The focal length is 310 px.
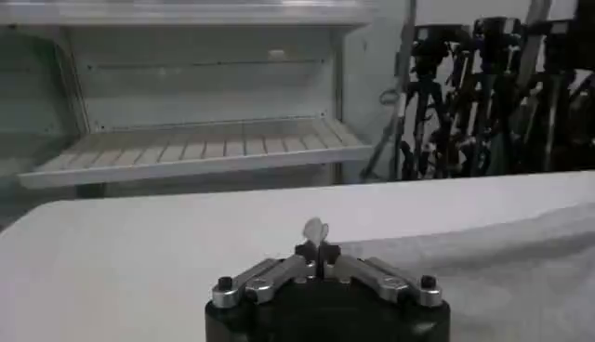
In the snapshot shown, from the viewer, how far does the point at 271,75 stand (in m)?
1.126

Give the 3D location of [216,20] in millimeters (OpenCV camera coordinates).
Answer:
(-196, -366, 726)

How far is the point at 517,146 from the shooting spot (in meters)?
1.249

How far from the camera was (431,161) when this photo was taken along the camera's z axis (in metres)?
1.053

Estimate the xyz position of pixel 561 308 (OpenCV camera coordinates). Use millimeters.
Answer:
(243, 123, 282)

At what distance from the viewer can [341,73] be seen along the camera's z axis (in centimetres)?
112.4

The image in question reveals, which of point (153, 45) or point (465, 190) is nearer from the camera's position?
point (465, 190)

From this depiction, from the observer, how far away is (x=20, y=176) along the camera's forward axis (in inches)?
28.95

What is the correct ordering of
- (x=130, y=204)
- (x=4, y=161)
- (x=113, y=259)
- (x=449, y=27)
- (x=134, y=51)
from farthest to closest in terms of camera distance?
(x=134, y=51)
(x=449, y=27)
(x=4, y=161)
(x=130, y=204)
(x=113, y=259)

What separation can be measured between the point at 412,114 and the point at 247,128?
58.7cm

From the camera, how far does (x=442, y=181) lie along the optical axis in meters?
0.537

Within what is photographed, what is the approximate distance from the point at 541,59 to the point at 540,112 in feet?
0.732

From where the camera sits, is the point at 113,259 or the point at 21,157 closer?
the point at 113,259

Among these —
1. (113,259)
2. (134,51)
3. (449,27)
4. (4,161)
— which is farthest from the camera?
(134,51)

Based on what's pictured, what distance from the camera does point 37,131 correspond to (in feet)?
2.804

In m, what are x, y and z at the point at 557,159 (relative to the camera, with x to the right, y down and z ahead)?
(0.960, -0.058, 1.127)

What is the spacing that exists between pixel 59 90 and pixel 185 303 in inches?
40.49

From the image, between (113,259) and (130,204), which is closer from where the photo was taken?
(113,259)

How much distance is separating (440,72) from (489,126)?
1.478ft

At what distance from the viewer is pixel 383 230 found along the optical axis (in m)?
0.405

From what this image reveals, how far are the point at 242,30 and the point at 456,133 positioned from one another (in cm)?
83.2

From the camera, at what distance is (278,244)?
37.8cm

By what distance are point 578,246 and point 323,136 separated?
2.379 feet
